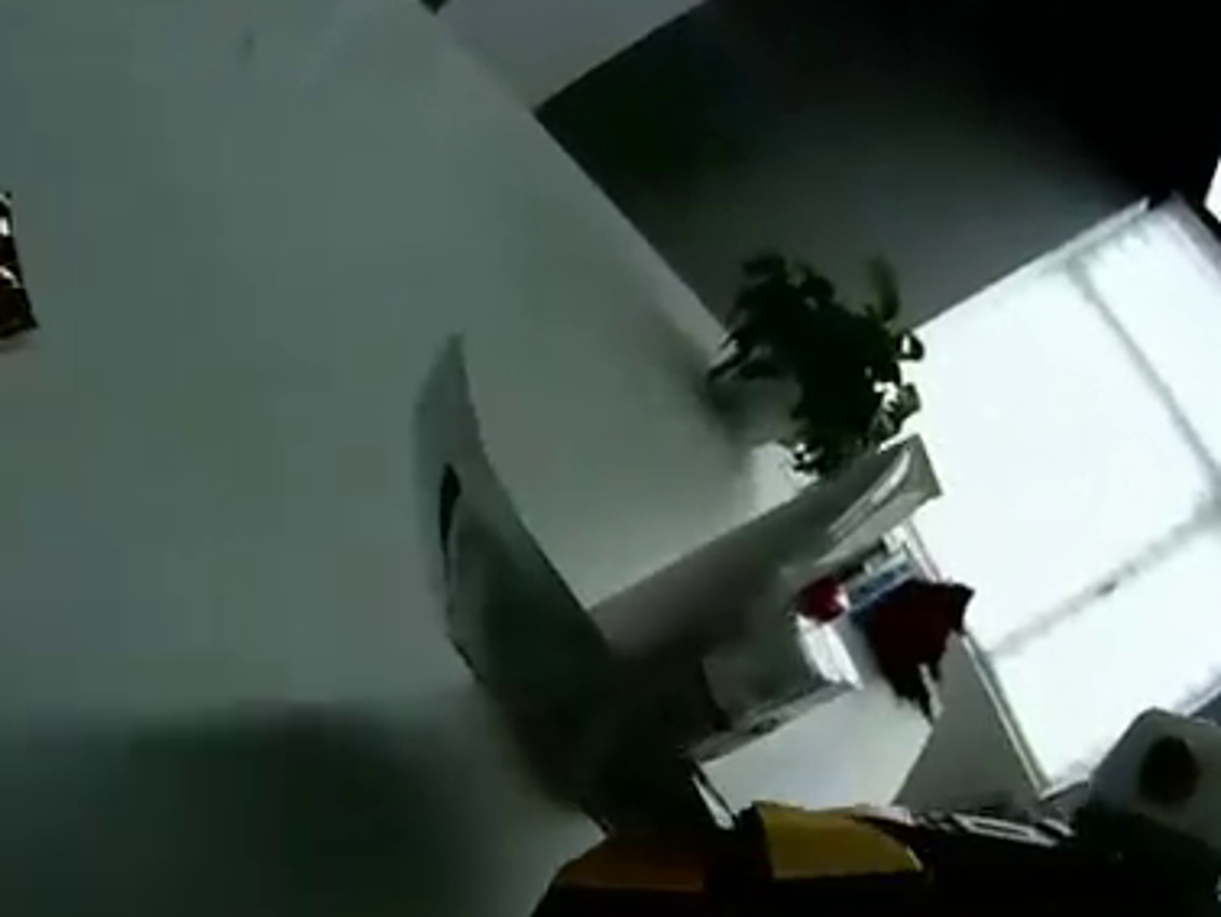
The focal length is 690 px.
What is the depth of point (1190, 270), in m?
2.22
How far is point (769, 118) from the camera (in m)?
2.81
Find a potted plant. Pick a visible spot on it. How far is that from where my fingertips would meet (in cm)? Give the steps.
Where the fingertips would meet: pixel (700, 760), depth ≈ 12.4 cm
Potted plant: pixel (811, 364), depth ≈ 101.4 cm
Forward = object depth − fingertip depth = 101.4 − 12.4 = 89.0 cm
Right of the fingertips ≈ 14.9 cm
Down from the fingertips ≈ -24.7 cm
Distance = √(forward² + right² + down²) = √(89.0² + 14.9² + (-24.7)²) = 93.6 cm
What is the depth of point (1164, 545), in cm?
210.8
